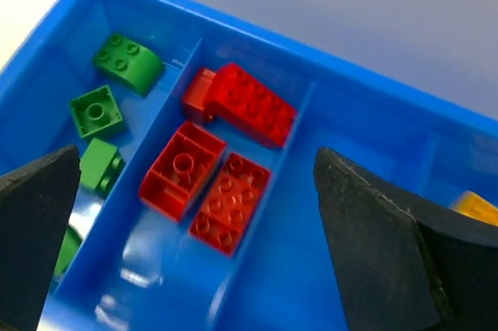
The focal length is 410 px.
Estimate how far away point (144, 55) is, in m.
0.320
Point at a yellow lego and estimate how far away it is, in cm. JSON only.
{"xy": [470, 204], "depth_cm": 27.6}
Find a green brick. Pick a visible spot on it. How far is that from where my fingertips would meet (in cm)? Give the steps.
Where the fingertips would meet: pixel (194, 157), depth ≈ 14.9 cm
Green brick: pixel (125, 60), depth ≈ 31.3 cm
Ahead = object depth - fingertip depth = 31.3 - 14.9 = 16.4 cm
Right of the fingertips ≈ -5.9 cm
Down from the fingertips ≈ -5.3 cm
Distance = √(ahead² + right² + down²) = √(16.4² + (-5.9)² + (-5.3)²) = 18.2 cm
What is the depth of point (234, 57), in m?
0.284
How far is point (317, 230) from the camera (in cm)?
28.7
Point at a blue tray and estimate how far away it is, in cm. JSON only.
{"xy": [144, 290], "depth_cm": 26.8}
